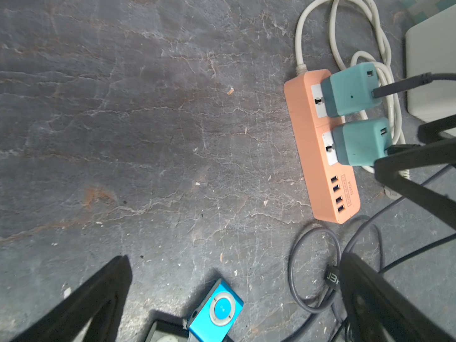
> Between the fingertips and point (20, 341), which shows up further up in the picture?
The fingertips.
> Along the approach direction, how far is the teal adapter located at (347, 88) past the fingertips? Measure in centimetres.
15.1 centimetres.
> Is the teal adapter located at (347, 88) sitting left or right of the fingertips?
Right.
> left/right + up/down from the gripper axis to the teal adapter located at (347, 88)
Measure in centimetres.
11.5 centimetres right, then 4.5 centimetres up.
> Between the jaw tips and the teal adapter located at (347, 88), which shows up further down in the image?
The jaw tips.
